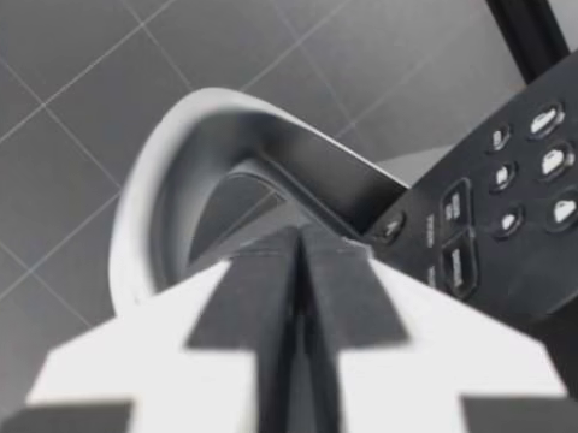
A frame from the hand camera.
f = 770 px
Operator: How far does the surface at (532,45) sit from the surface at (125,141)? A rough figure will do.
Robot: 20 centimetres
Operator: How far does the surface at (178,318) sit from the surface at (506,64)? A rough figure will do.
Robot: 34 centimetres
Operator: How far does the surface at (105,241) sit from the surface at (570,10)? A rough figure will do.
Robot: 25 centimetres
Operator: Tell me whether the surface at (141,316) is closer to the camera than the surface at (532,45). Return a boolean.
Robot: True
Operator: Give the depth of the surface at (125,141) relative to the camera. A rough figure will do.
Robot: 33 centimetres
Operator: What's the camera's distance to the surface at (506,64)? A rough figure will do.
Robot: 39 centimetres
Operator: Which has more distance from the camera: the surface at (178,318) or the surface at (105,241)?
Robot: The surface at (105,241)
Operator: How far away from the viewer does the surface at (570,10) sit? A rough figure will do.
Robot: 38 centimetres
